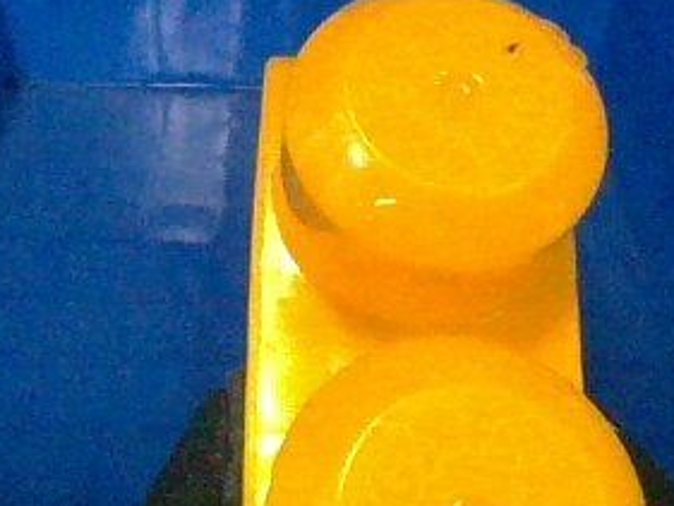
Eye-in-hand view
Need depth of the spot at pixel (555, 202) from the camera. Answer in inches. 2.7 in.
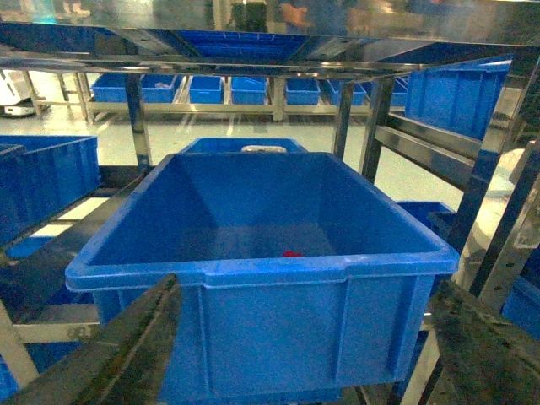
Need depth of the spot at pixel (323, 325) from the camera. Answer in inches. 12.7 in.
